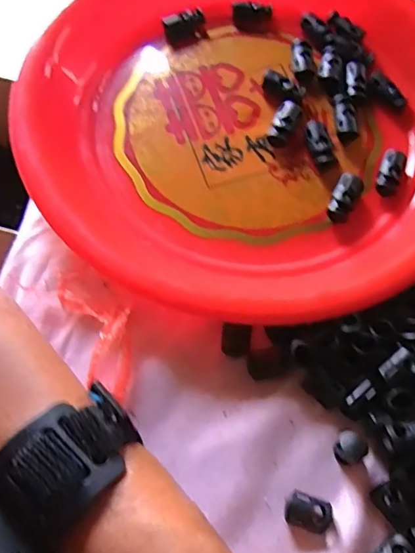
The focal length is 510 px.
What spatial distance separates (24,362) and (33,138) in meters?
0.132

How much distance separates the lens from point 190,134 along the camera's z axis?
0.304 metres

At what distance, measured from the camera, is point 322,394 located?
9.24 inches

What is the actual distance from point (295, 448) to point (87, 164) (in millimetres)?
187

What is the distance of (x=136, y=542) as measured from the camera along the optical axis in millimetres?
160

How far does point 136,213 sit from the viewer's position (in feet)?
0.907

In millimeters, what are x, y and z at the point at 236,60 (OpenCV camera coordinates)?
(19, -138, 329)

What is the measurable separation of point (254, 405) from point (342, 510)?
6.1 centimetres

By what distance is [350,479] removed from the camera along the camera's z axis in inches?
8.89

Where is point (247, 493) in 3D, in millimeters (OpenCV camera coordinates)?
(18, 97, 222)

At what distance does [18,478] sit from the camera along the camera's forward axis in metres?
0.170

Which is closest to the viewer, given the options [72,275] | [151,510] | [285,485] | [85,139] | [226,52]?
[151,510]

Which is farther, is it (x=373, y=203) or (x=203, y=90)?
(x=203, y=90)

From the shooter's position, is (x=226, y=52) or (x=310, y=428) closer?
(x=310, y=428)

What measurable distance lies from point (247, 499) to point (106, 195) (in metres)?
0.169

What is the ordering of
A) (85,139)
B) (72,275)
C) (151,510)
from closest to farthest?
(151,510) < (72,275) < (85,139)

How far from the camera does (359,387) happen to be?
0.234 m

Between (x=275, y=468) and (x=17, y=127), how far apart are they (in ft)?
0.706

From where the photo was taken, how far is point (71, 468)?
0.557 feet

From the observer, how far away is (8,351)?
0.200 meters

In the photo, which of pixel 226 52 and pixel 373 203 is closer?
pixel 373 203

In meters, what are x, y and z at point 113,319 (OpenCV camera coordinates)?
(-0.045, 0.021, 0.248)

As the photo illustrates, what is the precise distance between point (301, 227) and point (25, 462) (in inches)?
7.12
